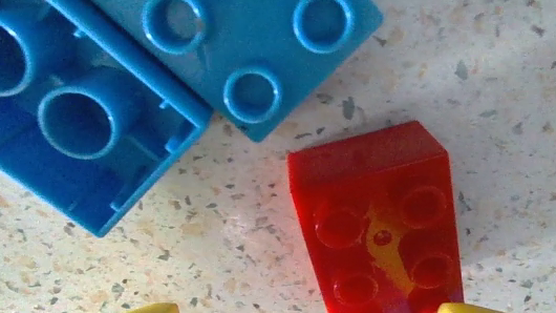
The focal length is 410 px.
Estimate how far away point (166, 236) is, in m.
0.105
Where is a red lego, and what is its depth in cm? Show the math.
Pixel: (372, 194)
Edges: (312, 259), (455, 221)
Apparent span = sqrt((455 - 312)^2 + (259 - 221)^2) = 148 px
Physical span: about 3.2 cm
Depth = focal length * physical span / apparent span = 410 * 3.2 / 148 = 8.9 cm
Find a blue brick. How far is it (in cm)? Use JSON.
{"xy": [242, 3], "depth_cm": 6.3}
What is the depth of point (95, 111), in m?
0.074
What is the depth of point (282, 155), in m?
0.098
